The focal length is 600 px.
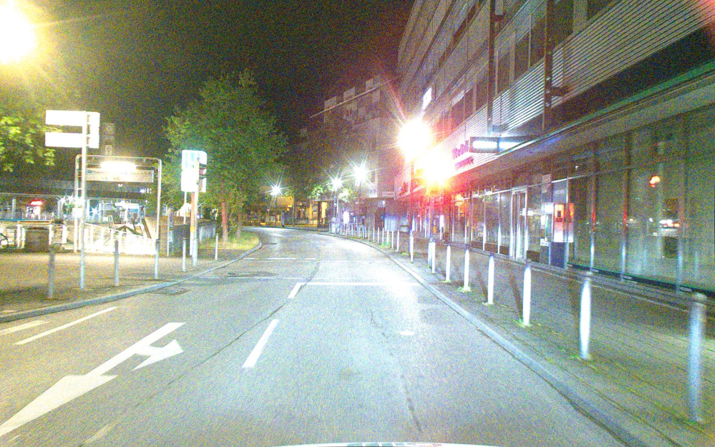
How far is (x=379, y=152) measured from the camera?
60.6 m

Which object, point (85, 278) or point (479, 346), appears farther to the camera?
point (85, 278)

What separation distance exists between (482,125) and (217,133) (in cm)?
1131

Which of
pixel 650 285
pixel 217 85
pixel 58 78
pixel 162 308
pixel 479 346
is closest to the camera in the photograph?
pixel 479 346

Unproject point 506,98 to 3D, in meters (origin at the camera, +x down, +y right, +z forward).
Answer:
(-3.50, 4.31, 18.13)

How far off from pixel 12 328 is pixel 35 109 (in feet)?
25.8

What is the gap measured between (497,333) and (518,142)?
930 cm

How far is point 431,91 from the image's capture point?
3148 cm

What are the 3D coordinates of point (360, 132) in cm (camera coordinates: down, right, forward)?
(-902, -31, 6493)

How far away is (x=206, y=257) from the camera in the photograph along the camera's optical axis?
22.5m

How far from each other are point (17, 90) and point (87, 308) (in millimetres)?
8308

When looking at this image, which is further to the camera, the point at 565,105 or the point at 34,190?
the point at 34,190

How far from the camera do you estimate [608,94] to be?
10.8m

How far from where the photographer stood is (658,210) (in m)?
13.2

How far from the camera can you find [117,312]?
9.73 m

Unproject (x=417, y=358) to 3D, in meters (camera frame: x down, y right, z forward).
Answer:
(1.47, 0.60, 6.71)

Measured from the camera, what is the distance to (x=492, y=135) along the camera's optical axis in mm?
18603

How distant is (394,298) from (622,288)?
5.21 m

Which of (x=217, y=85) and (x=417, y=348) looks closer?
(x=417, y=348)

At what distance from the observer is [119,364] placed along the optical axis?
6.30m

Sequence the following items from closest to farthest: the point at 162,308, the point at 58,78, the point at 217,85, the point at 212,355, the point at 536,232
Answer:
the point at 212,355 < the point at 162,308 < the point at 58,78 < the point at 536,232 < the point at 217,85

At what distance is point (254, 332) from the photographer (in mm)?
8220

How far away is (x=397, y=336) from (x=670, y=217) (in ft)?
25.5
